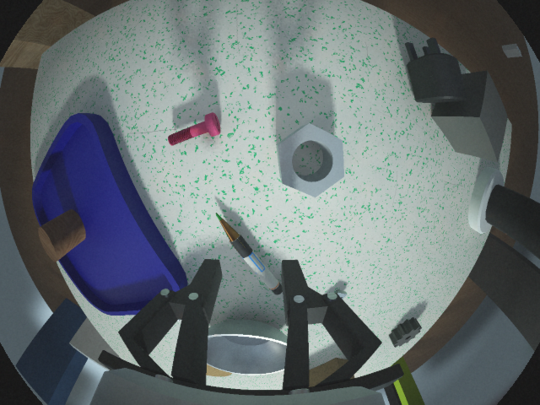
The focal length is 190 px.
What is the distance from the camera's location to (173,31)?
0.09 m

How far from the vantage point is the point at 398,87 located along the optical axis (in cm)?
10.5

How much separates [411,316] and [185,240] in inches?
13.36

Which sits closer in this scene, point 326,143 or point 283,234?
point 326,143

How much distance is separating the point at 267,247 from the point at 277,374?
0.30 metres

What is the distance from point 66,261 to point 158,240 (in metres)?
0.21

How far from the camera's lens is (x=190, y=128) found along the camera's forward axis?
0.11 m

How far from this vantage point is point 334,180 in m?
0.11

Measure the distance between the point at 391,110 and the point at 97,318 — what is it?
53.2 cm

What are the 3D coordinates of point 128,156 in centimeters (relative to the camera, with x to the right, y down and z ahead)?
(-11.4, -3.7, 12.0)

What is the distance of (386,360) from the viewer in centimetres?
26.9

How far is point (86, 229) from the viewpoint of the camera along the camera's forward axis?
0.14 metres

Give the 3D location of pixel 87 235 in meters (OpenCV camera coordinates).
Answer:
(-0.207, 0.038, 0.141)

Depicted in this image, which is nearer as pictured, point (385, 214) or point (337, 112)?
point (337, 112)

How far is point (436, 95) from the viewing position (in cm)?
7.7

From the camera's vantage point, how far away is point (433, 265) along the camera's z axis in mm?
167

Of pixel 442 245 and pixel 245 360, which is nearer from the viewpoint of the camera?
pixel 442 245
